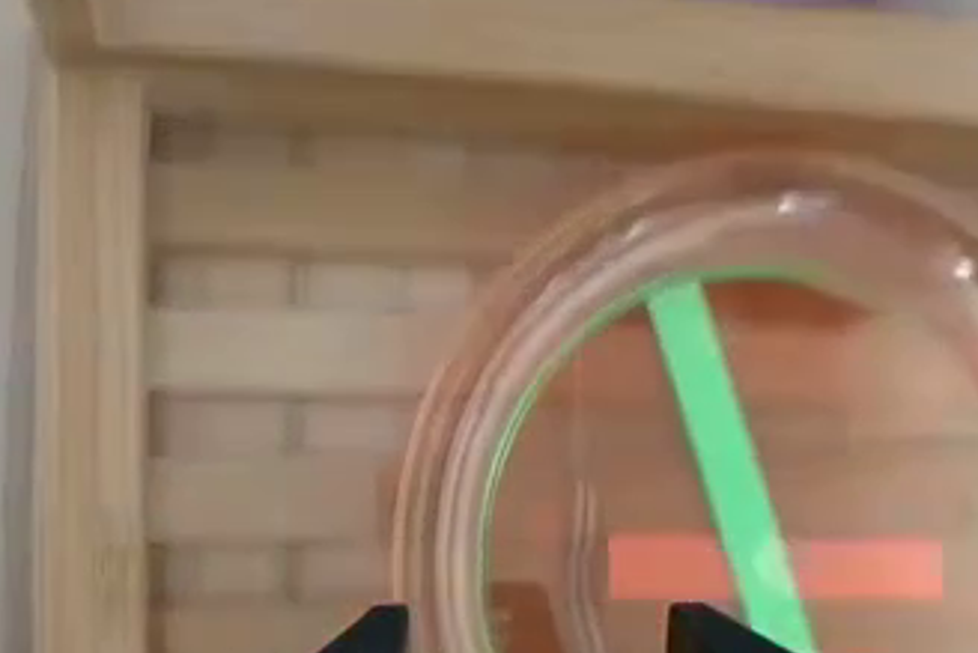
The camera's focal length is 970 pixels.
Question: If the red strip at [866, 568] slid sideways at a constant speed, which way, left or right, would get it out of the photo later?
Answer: Left

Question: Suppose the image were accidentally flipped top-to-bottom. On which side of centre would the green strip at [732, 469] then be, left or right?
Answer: Right

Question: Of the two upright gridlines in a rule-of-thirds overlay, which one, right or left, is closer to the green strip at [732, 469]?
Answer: Right

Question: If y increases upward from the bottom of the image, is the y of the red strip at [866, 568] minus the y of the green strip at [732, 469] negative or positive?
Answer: Negative

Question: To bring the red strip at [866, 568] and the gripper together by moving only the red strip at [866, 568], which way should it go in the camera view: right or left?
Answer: Left

